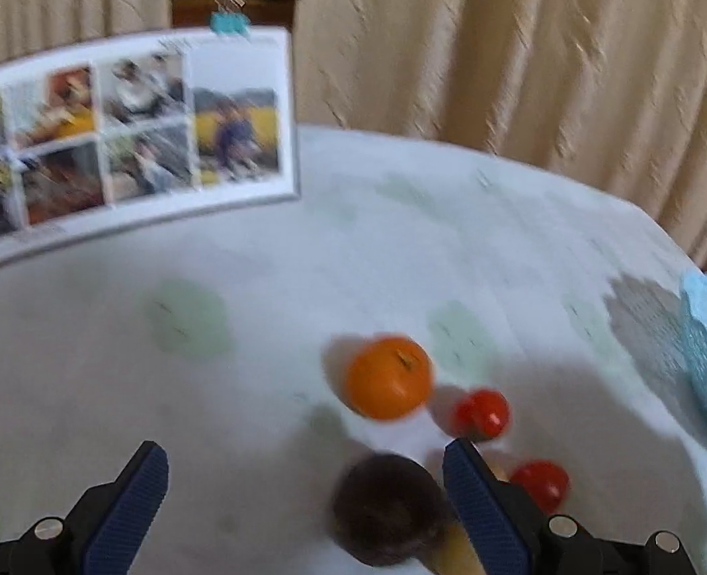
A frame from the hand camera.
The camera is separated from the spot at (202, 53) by 24.5 cm.
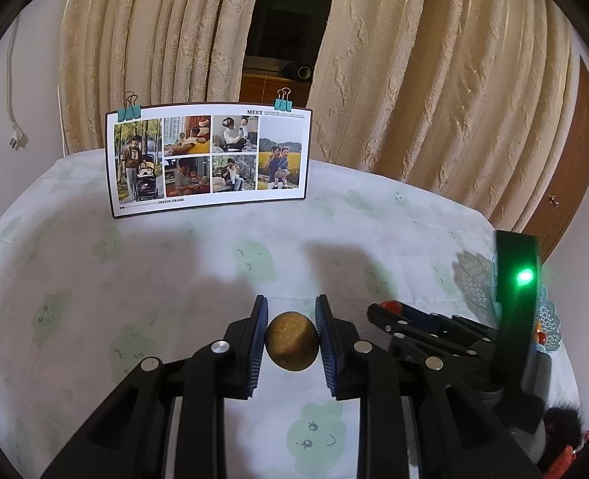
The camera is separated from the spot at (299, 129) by 32.4 cm.
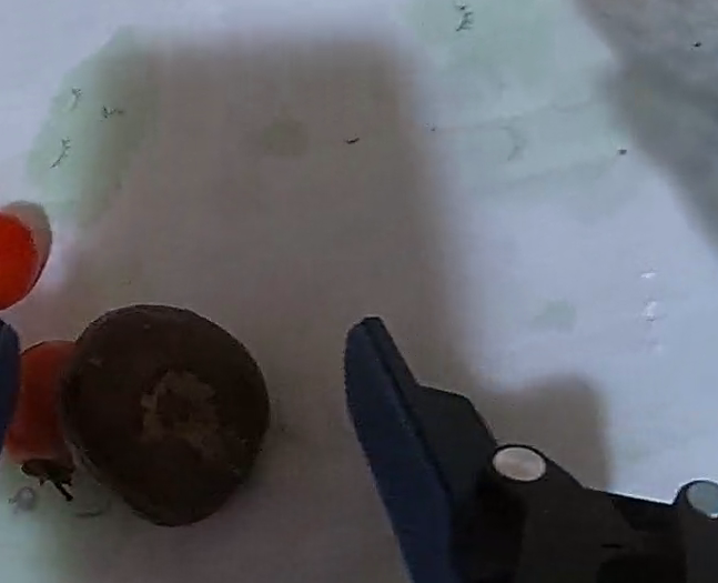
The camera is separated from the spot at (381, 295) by 14.6 cm.
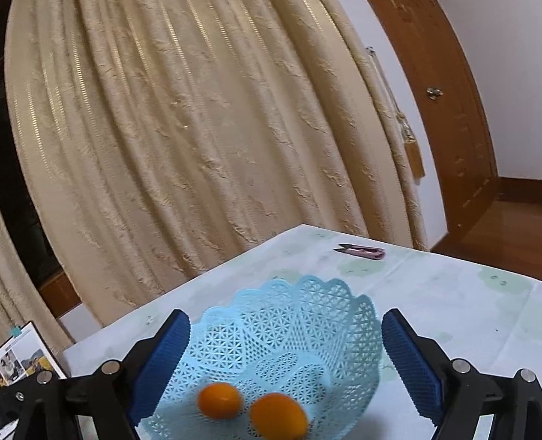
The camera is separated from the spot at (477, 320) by 16.5 cm.
